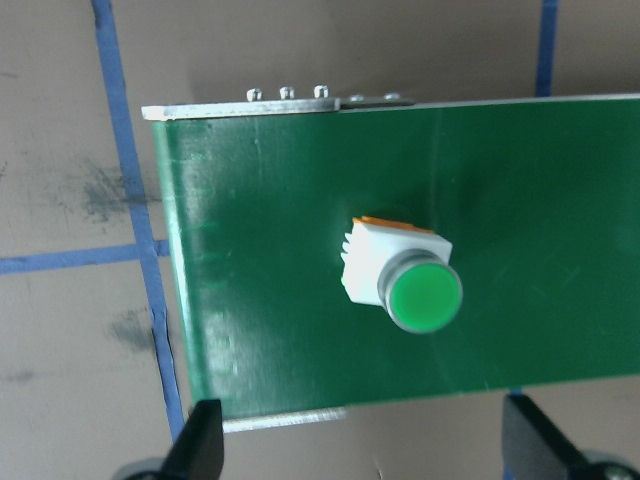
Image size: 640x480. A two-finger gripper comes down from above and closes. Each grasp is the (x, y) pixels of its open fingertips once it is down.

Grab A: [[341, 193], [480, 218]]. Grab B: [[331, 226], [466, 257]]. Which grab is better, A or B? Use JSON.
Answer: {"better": "B", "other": "slips"}

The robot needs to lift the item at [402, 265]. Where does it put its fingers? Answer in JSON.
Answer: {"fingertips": [[325, 257], [460, 271]]}

